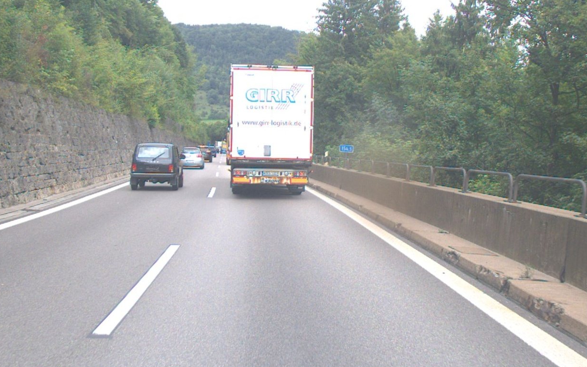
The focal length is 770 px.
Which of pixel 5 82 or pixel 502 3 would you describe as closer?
pixel 5 82

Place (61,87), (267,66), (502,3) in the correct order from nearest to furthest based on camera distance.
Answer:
(267,66) → (502,3) → (61,87)

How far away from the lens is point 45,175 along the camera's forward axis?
73.1 ft

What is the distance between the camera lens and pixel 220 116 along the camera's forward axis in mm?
22738

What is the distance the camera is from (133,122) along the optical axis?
1850 inches

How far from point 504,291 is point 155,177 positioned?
18.9 meters

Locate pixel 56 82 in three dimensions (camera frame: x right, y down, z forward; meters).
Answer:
(-8.18, -3.32, 26.40)

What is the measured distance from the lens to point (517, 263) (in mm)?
9813

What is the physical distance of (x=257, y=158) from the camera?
2282 cm

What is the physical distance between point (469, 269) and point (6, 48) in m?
15.8

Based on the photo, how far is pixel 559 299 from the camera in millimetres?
7449

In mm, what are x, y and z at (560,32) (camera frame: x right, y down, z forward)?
(7599, -4084, 21736)

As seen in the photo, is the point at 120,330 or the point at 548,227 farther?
the point at 548,227

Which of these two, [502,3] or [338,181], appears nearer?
[502,3]

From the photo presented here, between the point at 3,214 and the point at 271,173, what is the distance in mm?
8561

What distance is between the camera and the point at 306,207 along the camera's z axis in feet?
65.9

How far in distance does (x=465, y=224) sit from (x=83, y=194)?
1472 cm

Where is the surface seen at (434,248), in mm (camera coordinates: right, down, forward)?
(2167, 958, 11908)

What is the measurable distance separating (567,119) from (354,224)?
11.5 metres

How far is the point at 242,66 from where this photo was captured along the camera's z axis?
74.4 ft

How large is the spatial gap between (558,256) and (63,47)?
22483mm

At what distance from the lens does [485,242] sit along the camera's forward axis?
38.3 ft

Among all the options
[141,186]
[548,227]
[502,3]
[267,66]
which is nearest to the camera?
[548,227]
